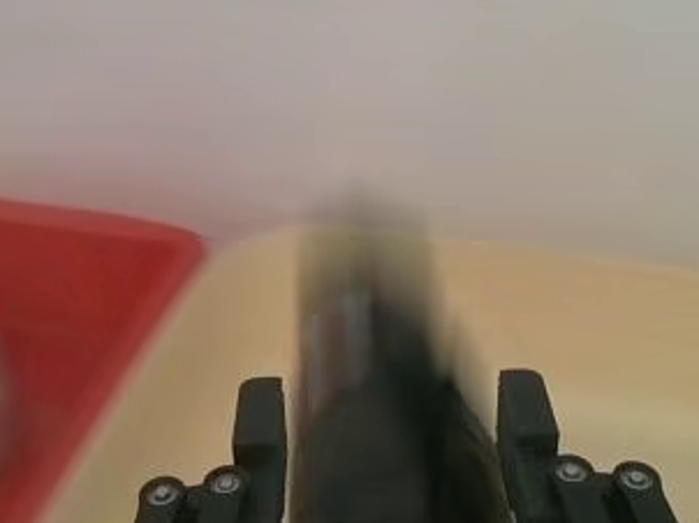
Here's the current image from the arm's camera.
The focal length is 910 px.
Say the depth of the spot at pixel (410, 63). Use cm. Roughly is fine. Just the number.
42
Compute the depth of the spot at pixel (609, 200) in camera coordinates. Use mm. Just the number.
429
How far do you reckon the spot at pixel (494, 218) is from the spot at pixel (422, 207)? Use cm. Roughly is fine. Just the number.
4
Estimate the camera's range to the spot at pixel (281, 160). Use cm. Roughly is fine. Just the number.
49
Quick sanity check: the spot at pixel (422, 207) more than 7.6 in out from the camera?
Yes
